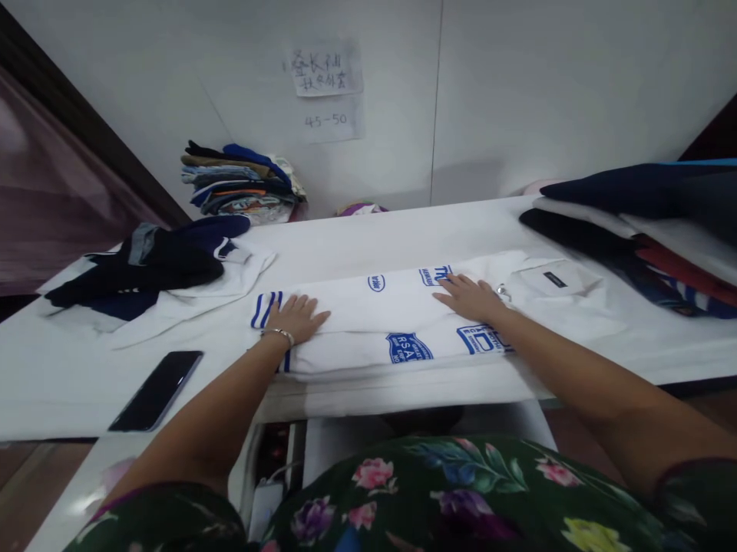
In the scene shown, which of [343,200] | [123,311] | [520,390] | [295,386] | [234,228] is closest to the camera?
[520,390]

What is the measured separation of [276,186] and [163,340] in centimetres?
95.1

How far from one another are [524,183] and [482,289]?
1439 mm

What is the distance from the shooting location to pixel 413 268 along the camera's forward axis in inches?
22.47

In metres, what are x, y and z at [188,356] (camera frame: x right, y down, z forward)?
(-0.358, 0.213, 0.473)

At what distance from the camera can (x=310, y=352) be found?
40.7 centimetres

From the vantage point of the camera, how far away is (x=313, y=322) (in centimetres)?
46.0

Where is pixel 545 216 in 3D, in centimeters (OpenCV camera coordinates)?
(51.5, -22.8, 69.4)

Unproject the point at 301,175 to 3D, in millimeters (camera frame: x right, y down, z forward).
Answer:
(-385, -763, 1371)

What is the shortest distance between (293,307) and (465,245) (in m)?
0.479

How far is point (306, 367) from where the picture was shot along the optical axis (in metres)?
0.387

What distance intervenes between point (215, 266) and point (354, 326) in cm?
42.7

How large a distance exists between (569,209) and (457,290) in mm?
407

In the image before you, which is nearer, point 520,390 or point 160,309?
point 520,390

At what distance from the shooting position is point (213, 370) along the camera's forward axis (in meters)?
0.441

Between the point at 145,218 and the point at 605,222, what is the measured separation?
2241 mm

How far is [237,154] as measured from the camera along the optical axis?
1140 millimetres

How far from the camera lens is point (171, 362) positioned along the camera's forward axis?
18.29 inches

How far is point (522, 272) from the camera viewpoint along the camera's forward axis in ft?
1.763

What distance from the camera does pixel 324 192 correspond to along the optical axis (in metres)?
1.486

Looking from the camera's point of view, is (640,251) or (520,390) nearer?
(520,390)

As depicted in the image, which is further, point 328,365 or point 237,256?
point 237,256

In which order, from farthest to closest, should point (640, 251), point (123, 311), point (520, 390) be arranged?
point (123, 311)
point (640, 251)
point (520, 390)
